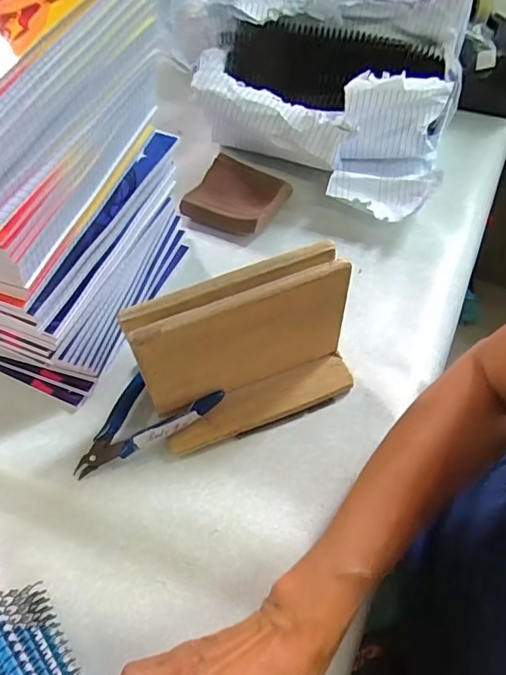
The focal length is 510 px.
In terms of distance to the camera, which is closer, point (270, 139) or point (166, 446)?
point (166, 446)

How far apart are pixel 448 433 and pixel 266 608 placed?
0.159 metres

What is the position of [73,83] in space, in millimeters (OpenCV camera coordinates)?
(-109, -148, 323)

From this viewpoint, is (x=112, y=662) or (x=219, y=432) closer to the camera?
(x=112, y=662)

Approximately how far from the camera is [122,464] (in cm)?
38.3

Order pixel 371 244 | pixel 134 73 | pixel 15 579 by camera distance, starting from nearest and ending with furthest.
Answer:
pixel 15 579
pixel 134 73
pixel 371 244

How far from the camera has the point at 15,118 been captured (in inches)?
11.25

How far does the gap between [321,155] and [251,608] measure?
41.0cm

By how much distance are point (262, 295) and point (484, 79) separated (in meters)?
0.445

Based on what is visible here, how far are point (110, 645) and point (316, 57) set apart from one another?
610mm

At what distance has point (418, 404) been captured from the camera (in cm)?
37.0

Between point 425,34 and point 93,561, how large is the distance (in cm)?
60.9

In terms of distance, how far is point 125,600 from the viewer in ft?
1.087

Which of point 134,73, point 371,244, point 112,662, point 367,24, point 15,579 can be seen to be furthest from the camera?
point 367,24

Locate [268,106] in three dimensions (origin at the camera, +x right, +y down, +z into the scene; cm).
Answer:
(1.2, -21.2, 51.7)

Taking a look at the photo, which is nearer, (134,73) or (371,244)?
(134,73)

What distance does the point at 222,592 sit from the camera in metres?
0.332

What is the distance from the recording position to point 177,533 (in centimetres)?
35.0

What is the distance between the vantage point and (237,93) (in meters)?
0.521

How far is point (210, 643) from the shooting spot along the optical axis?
0.277 m

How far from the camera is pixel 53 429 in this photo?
408 millimetres

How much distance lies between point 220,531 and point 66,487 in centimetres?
12.2

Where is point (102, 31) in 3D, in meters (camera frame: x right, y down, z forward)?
(-0.093, -0.182, 0.334)
